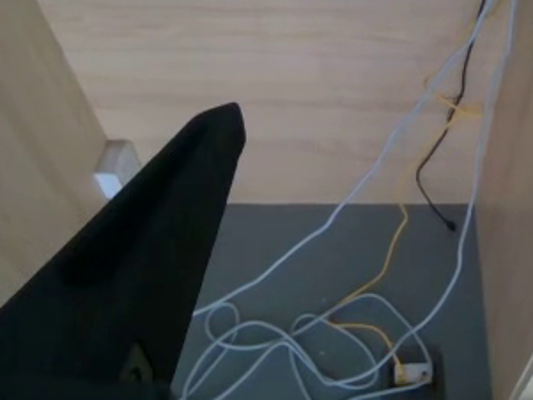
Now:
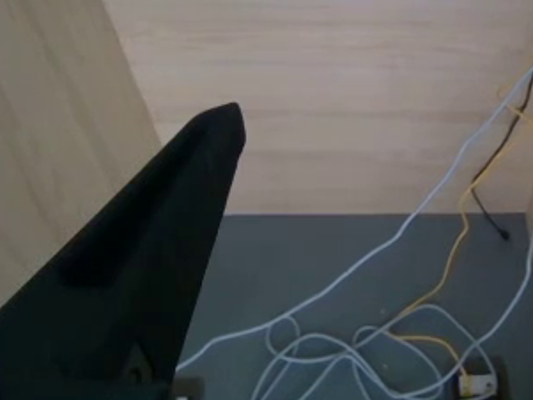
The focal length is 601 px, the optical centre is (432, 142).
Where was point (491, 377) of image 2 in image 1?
[427, 366]
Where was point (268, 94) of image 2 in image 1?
[204, 83]
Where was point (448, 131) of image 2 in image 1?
[387, 120]
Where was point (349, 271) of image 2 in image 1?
[292, 259]
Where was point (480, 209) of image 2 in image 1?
[426, 200]
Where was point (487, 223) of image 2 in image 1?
[433, 214]
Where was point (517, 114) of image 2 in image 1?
[449, 103]
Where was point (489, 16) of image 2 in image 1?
[416, 3]
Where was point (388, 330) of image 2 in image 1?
[327, 318]
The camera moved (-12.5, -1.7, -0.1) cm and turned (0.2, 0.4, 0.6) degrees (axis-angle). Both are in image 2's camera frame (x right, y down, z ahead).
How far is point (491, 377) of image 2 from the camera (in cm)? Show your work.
In image 1: (427, 366)
Lens distortion: small
With the camera's turn undone = (427, 366) rotated by (-0.2, -0.4, -0.6) degrees = (425, 368)
Parallax in x = 425 − 491 = -66 px
Pixels from centre = 425 − 432 = -7 px
Depth = (focal length × move right − pixels from centre × move ahead) / parallax = (601 × (-12.5) − (-7) × (-0.1)) / (-66) = (-7512.5 − 0.7) / (-66) = -7513.2 / (-66) = 113.8 cm
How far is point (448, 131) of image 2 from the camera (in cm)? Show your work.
In image 1: (387, 120)
Lens distortion: small
With the camera's turn undone = (387, 120) rotated by (-0.2, -0.4, -0.6) degrees = (383, 123)
Parallax in x = 383 − 448 = -65 px
Pixels from centre = 383 − 432 = -49 px
Depth = (focal length × move right − pixels from centre × move ahead) / parallax = (601 × (-12.5) − (-49) × (-0.1)) / (-65) = (-7512.5 − 4.9) / (-65) = -7517.4 / (-65) = 115.7 cm
